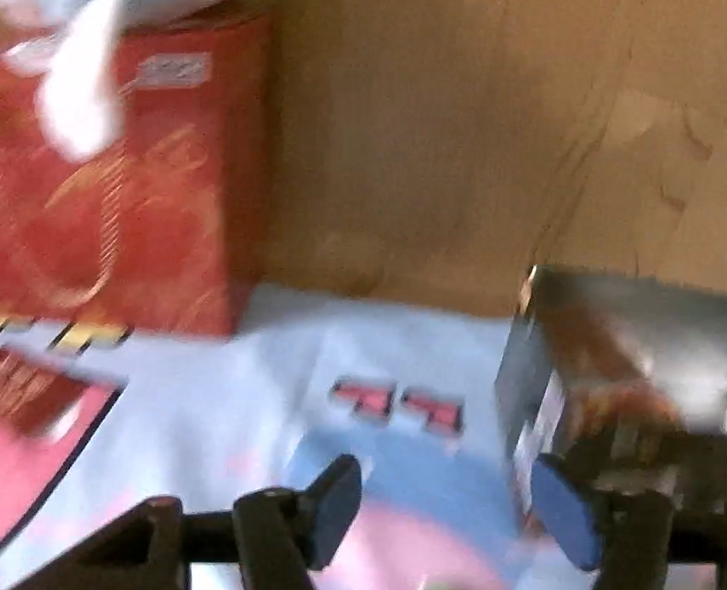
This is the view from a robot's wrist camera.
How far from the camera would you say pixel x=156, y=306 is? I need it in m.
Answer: 0.329 m
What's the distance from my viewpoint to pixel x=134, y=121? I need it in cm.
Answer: 25.5 cm
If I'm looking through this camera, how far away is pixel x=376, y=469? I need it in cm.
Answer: 26.2 cm
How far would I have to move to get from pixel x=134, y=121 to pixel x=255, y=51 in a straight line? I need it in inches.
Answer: 3.5 in
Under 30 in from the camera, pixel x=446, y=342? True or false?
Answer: true
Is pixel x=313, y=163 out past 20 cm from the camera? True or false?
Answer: true
